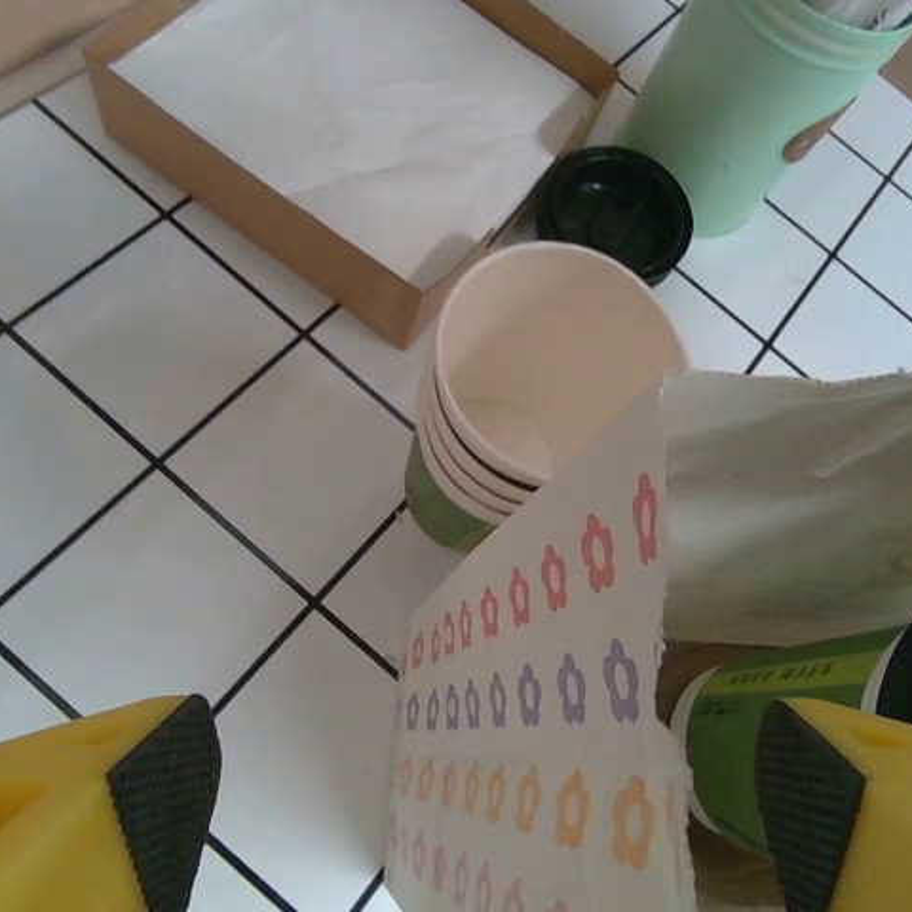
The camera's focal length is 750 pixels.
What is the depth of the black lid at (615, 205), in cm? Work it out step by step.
Physical span ≈ 9.2 cm
Edge pixels: (545, 176), (691, 237)
Apparent span = √((691 − 545)² + (237 − 176)²) = 158 px
Depth = focal length × physical span ÷ apparent span = 750 × 9.2 ÷ 158 = 43.7 cm
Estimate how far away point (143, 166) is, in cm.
40.7
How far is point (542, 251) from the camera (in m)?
0.253
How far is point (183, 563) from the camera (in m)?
0.343
